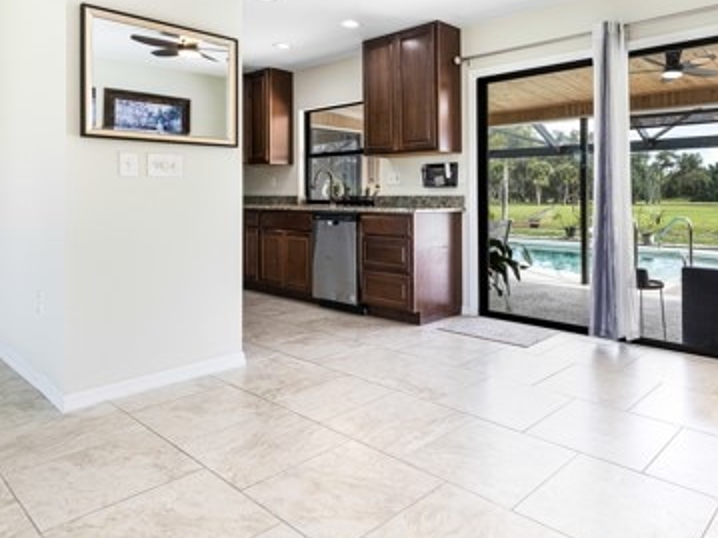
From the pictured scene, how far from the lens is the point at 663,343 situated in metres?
3.60

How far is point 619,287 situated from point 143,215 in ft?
10.0

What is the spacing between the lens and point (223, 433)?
8.61ft

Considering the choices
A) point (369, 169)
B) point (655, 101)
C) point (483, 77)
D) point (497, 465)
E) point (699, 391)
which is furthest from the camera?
point (369, 169)

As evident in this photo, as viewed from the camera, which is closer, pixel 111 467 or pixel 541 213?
pixel 111 467

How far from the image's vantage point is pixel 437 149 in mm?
4547

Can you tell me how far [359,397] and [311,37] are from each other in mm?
3632

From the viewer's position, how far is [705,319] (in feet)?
11.3

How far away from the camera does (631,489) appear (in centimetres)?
191

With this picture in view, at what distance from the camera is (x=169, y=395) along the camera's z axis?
10.4 ft

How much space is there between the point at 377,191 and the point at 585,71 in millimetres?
2453

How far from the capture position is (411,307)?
4.53 metres

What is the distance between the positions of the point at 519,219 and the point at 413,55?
1.77 meters

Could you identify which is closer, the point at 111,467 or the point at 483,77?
the point at 111,467

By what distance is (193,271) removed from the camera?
3390mm

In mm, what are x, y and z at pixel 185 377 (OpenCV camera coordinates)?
(-984, 615, 3400)

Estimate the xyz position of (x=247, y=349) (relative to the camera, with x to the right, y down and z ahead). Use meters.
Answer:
(-0.76, 0.55, 4.03)

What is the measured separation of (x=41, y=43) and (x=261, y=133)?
346 centimetres

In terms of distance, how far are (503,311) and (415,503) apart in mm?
3167

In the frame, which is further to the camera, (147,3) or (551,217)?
(551,217)

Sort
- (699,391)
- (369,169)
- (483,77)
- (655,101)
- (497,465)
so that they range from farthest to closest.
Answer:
1. (369,169)
2. (483,77)
3. (655,101)
4. (699,391)
5. (497,465)

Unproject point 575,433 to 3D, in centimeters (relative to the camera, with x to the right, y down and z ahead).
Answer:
(98, 74, 238)

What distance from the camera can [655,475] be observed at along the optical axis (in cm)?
198
